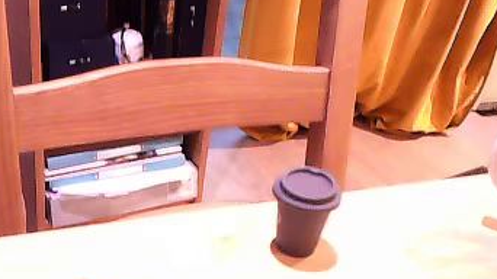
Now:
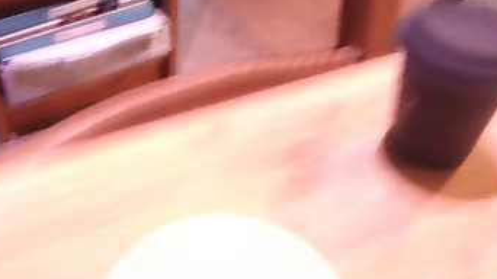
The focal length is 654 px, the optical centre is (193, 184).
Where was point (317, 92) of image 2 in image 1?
[244, 213]
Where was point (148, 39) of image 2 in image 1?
[177, 186]
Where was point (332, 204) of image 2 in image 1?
[236, 266]
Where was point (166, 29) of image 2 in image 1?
[194, 179]
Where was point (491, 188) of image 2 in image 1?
[320, 267]
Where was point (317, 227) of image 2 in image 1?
[225, 275]
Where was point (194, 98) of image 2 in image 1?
hidden
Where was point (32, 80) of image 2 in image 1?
[74, 209]
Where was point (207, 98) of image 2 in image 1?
hidden
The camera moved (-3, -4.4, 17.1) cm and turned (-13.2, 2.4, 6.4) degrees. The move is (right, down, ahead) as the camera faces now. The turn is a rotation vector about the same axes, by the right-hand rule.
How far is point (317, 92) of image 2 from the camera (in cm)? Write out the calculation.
Match in image 1: (244, 213)
Lens distortion: small
Corrected for the turn = (244, 213) rotated by (13.2, -2.4, -6.4) degrees = (212, 57)
Shift in x = 212 - 317 = -105 px
Pixels from centre = 212 - 193 = 19 px
Depth = (focal length * move right - pixels from centre * move ahead) / shift = (654 * (-3) - 19 * 17.1) / (-105) = (-1962 - 324.9) / (-105) = -2286.9 / (-105) = 21.8 cm
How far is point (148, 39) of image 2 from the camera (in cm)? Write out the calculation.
Match in image 1: (177, 186)
Lens distortion: small
Corrected for the turn = (177, 186) rotated by (13.2, -2.4, -6.4) degrees = (140, 36)
Shift in x = 140 - 148 = -8 px, too small to triangulate
Estimated depth: about 127.8 cm
